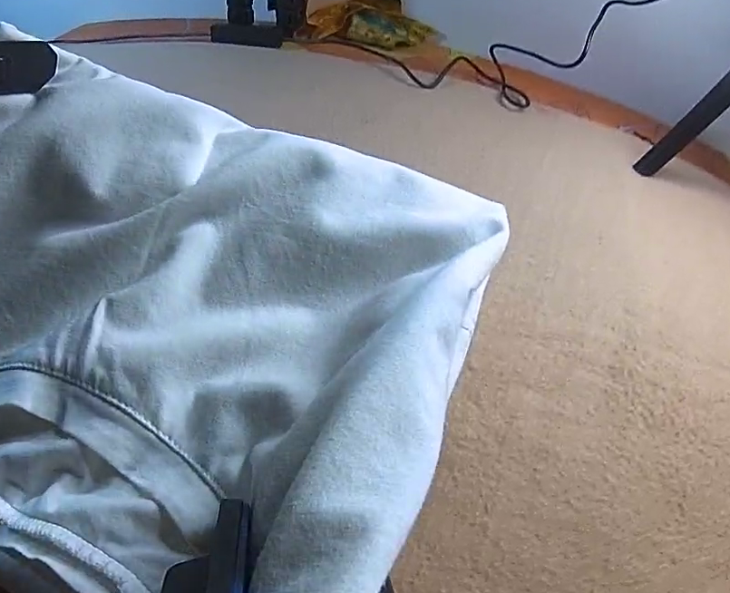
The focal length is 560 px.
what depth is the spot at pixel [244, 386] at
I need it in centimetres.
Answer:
14.1 centimetres.
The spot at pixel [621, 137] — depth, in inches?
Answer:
16.2 inches.
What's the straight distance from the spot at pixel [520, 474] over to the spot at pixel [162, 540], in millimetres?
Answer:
138 millimetres.
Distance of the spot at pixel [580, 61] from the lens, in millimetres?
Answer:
461 millimetres.
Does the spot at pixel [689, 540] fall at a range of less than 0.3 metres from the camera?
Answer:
Yes.
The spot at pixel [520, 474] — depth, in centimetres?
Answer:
20.5 centimetres.
